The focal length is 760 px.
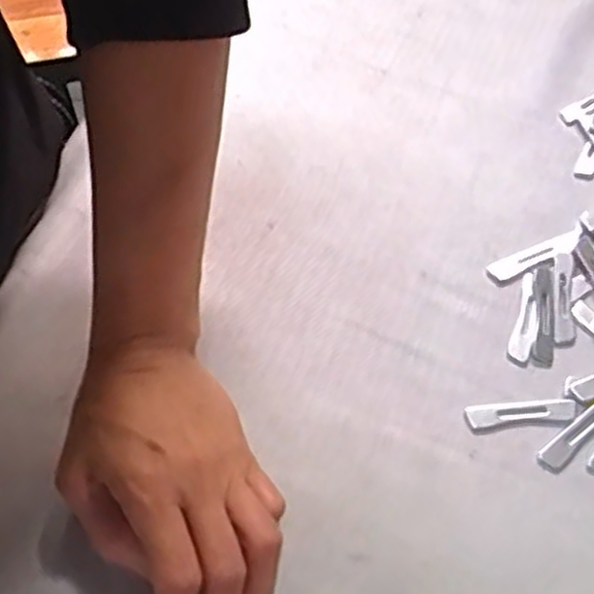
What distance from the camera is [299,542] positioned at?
34.8cm

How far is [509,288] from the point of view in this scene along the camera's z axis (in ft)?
1.392

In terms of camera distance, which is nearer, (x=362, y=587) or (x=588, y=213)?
(x=362, y=587)

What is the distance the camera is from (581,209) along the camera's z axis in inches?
17.84

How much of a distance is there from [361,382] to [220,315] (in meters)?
0.082

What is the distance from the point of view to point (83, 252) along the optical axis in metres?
0.420

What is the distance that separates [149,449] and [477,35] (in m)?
0.386

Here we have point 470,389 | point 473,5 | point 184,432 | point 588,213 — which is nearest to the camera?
point 184,432

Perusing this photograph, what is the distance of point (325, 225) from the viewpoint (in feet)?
1.450

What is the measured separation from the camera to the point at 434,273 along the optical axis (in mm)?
431

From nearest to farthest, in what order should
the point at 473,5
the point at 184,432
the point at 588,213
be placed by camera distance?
1. the point at 184,432
2. the point at 588,213
3. the point at 473,5

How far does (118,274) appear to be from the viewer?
0.343 meters

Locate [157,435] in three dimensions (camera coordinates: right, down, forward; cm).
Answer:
(-5.8, 5.7, 32.2)

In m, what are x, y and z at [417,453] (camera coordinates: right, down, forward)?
(0.059, 0.077, 0.369)

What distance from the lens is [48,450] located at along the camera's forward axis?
37.1 centimetres

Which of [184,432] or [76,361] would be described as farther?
[76,361]

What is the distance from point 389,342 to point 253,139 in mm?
160

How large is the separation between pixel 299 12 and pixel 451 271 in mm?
233

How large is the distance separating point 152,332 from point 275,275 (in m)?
0.095

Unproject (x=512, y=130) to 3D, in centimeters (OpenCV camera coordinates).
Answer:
(14.1, -10.9, 49.0)

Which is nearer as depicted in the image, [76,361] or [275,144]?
[76,361]

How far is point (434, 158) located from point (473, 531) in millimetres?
233

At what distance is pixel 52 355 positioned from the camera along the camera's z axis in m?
0.394
